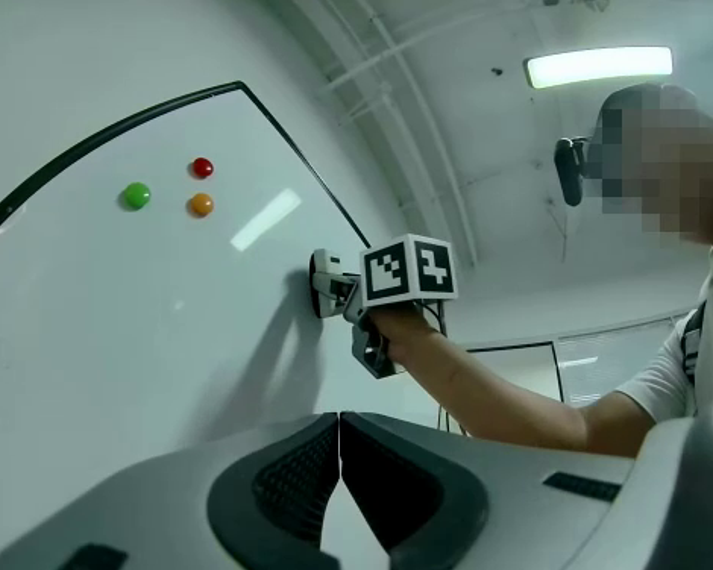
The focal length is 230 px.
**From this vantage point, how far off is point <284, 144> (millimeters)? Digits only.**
424

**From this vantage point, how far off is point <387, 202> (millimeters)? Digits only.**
2075

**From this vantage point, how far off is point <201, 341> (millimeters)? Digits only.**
218

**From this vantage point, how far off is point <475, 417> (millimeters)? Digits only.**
189

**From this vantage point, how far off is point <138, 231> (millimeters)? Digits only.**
184

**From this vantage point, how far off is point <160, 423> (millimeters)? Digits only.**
155

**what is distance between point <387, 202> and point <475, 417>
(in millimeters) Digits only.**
2091

